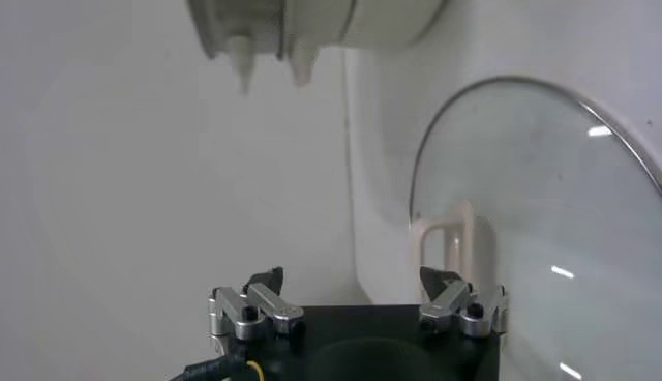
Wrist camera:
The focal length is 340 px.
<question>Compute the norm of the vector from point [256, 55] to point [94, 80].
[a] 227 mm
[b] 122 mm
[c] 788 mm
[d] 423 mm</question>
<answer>[d] 423 mm</answer>
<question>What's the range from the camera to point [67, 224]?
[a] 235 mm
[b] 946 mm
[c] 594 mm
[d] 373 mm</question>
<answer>[c] 594 mm</answer>
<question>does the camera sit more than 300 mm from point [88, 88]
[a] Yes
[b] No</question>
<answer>[a] Yes</answer>
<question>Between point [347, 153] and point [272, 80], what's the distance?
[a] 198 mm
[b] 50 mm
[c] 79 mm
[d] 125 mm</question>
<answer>[a] 198 mm</answer>
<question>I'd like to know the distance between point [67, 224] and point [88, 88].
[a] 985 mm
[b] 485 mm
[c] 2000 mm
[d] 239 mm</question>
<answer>[d] 239 mm</answer>
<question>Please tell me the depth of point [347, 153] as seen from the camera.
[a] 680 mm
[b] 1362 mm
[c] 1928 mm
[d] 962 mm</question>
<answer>[a] 680 mm</answer>
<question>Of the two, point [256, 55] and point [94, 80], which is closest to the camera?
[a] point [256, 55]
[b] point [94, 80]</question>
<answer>[a] point [256, 55]</answer>
